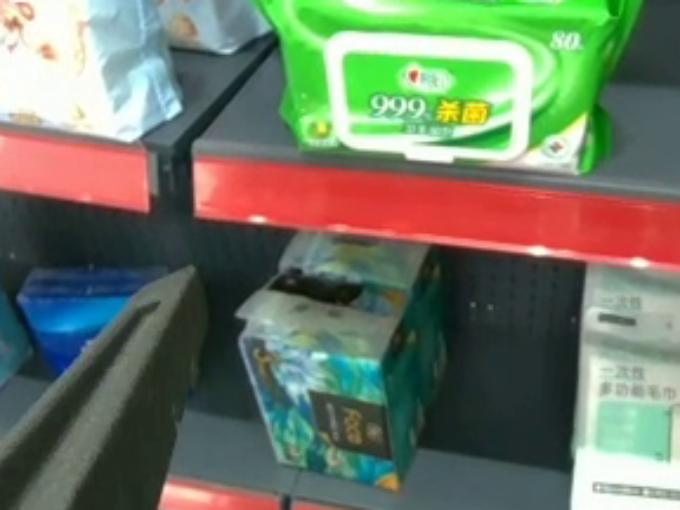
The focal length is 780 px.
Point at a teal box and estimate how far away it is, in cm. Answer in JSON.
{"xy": [345, 348], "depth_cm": 63.2}
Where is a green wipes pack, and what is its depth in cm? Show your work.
Pixel: (449, 62)
Edges: (282, 63), (611, 71)
Size in pixels = sqrt((611 - 282)^2 + (71 - 63)^2) = 329 px
True size ≈ 17.9 cm
Distance = focal length * true size / size in pixels = 780 * 17.9 / 329 = 42.4 cm
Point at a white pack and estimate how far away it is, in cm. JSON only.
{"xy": [669, 409], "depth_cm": 71.1}
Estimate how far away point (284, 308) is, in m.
0.65
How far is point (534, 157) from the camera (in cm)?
45.1
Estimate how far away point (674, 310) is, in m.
0.76
